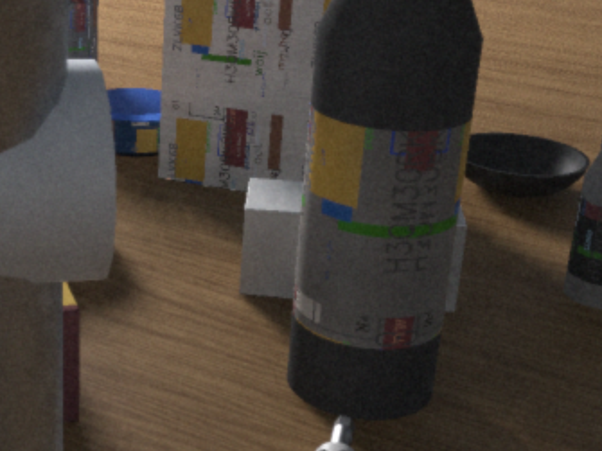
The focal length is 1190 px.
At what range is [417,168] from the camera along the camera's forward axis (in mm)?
553

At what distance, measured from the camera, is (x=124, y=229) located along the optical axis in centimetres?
80.3

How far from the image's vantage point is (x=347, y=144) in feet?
1.815

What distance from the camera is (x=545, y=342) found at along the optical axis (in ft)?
2.292

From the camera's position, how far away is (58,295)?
1.283 feet

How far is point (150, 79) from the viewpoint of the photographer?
115.6 centimetres
